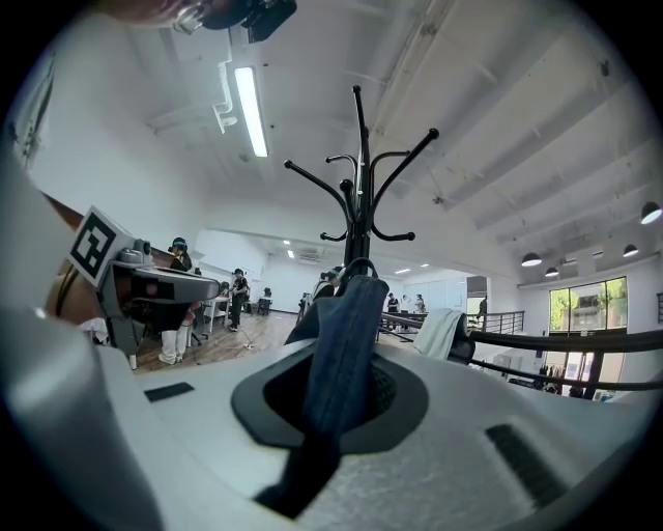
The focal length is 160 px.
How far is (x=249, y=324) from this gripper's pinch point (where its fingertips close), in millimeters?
4875

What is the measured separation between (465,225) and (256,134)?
5.099m

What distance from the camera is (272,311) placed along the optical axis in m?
5.126

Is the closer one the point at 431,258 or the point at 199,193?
the point at 199,193

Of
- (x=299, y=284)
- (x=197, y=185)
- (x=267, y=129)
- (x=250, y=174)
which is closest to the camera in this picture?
(x=267, y=129)

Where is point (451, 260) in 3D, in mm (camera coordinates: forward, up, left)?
(3317, 20, -2930)

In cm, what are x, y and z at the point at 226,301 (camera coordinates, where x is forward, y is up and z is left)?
(366.0, -106.1, 283.1)

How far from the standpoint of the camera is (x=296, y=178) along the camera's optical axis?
2984 millimetres

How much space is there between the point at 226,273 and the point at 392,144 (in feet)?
16.181

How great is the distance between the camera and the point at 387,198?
3296 mm

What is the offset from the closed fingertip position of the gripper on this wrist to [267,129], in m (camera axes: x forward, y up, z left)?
(1.758, 2.074, 0.975)

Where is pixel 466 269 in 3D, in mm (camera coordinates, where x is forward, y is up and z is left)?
(3463, -203, -3631)

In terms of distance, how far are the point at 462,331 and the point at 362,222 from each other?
111.1 cm

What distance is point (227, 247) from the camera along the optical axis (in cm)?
371.4

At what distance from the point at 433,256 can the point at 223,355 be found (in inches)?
177.33

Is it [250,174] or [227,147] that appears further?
[250,174]

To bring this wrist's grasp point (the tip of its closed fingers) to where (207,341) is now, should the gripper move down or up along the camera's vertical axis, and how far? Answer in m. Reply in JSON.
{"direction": "down", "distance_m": 1.351}

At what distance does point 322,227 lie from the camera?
9.841 ft

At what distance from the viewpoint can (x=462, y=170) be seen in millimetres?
2133

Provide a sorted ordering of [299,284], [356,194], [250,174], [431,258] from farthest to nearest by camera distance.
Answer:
[299,284] → [431,258] → [250,174] → [356,194]

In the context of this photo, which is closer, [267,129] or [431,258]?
[267,129]

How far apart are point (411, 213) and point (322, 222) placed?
6.882ft

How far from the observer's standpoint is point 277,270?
17.634ft

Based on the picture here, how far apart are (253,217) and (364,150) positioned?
2972 millimetres

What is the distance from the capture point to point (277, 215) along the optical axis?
289.5cm

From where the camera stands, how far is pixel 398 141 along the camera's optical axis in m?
1.971

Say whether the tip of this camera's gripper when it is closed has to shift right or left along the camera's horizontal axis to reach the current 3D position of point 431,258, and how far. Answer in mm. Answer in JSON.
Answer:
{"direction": "right", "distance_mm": 2290}
